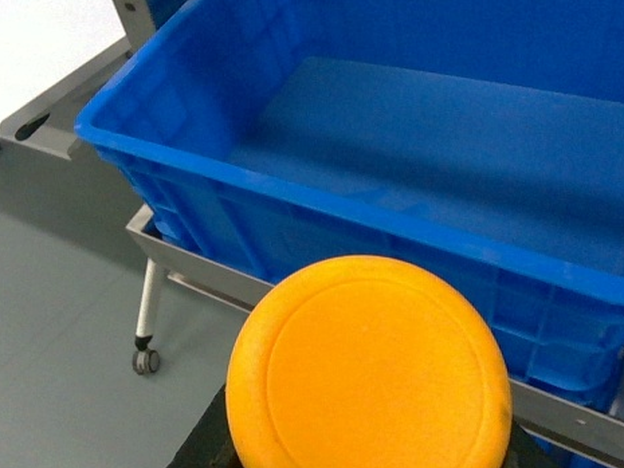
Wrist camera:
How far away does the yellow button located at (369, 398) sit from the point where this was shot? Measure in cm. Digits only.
6.9
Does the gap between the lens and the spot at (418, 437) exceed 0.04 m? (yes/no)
Yes
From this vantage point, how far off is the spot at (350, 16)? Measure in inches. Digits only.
23.4
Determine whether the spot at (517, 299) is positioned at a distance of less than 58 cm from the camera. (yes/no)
Yes
